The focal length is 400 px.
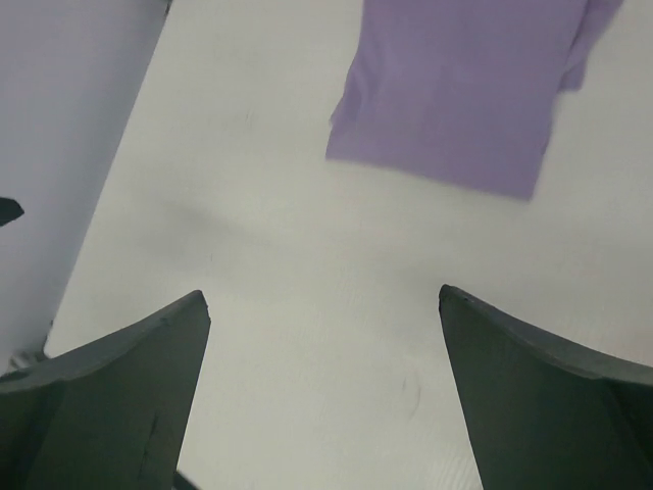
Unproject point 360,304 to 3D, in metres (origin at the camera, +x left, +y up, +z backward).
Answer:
(-0.039, -0.062, -0.452)

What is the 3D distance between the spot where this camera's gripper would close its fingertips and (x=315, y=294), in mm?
329

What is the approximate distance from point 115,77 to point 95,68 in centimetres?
3.9

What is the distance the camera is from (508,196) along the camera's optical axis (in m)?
0.413

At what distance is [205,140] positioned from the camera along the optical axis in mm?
605

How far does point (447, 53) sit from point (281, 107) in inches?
8.96

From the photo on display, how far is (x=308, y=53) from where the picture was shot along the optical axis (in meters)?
0.557

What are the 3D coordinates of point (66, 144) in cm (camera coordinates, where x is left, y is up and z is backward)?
(46.3, 18.9, -70.8)

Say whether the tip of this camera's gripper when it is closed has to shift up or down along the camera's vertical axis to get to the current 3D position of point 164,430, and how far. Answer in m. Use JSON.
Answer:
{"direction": "down", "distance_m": 0.032}

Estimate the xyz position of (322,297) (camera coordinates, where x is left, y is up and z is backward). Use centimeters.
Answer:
(0.4, -5.6, -47.2)

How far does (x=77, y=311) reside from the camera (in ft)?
2.116

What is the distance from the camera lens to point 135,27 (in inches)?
29.28

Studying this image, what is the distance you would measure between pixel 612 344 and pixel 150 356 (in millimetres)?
397

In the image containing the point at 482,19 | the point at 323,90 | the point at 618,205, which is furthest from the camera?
the point at 323,90

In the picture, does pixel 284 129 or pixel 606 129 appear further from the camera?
pixel 284 129

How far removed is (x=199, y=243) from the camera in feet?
1.858

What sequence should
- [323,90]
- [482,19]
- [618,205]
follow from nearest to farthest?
[618,205] → [482,19] → [323,90]

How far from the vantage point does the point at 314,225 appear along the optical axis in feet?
1.634

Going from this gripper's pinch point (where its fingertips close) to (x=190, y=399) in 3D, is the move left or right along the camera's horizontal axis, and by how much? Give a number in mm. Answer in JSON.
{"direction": "left", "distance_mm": 43}

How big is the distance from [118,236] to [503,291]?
22.39 inches

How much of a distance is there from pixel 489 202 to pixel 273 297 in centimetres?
27.3

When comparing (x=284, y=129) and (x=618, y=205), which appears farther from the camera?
(x=284, y=129)

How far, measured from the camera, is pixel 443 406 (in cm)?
39.4

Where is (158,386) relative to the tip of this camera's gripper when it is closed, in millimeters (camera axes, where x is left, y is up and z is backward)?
(43, -18, 45)

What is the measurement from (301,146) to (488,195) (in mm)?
245

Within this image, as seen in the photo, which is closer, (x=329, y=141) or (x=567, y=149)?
(x=567, y=149)

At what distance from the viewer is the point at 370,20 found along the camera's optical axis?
51.3 centimetres
